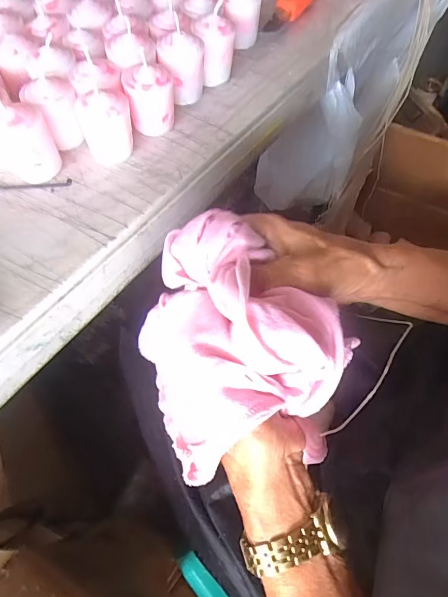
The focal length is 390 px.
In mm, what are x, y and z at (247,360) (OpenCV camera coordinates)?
(11, 30, 190)

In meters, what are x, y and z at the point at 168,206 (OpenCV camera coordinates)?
(-0.042, -0.070, 0.296)

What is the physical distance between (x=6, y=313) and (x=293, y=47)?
0.37 metres

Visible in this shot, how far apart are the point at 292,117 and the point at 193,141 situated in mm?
128

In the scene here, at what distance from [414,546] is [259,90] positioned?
13.84 inches

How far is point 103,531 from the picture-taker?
1.804ft

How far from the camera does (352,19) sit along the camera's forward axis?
408mm

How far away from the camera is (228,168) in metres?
0.34

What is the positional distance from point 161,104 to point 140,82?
0.072 ft

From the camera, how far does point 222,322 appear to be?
0.20 m

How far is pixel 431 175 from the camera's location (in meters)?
0.64

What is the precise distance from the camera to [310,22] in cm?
41.7

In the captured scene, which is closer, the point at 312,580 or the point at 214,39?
the point at 312,580

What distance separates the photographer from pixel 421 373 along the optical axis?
33.4 centimetres

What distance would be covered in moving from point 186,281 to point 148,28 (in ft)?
0.83

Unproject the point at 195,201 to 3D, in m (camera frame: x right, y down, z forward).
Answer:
(-0.024, -0.079, 0.319)

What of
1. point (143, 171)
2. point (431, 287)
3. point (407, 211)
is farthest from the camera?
point (407, 211)

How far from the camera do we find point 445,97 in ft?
4.13

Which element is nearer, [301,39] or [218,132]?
[218,132]

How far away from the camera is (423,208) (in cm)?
70.0

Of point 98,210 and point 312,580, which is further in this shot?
point 98,210

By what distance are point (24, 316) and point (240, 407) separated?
0.15 m

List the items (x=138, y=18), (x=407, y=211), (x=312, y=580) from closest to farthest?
(x=312, y=580) → (x=138, y=18) → (x=407, y=211)
